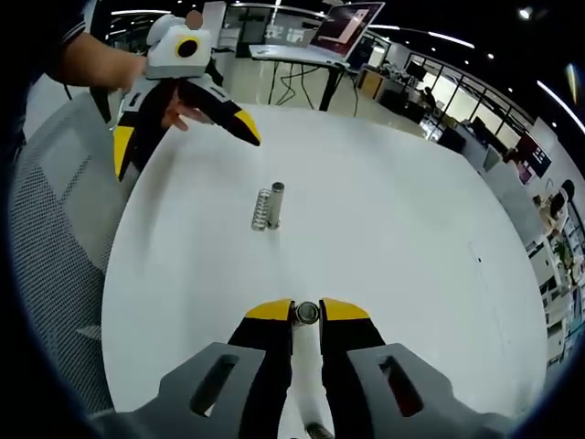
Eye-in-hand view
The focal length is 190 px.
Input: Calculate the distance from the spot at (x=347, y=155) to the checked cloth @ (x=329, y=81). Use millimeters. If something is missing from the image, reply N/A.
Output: N/A
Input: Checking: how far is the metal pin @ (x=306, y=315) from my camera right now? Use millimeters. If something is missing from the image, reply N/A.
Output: Approximately 112mm
